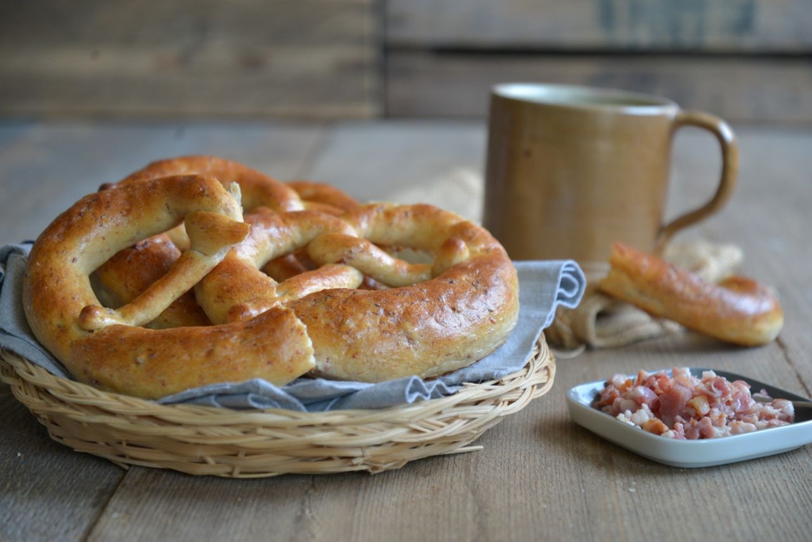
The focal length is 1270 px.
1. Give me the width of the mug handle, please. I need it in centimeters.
3.8 cm
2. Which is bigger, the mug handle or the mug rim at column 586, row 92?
the mug rim
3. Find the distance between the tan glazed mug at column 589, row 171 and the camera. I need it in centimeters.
58.6 cm
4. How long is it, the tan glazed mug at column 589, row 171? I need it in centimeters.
11.8 cm
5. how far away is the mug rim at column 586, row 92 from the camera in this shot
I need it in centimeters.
64.6 cm
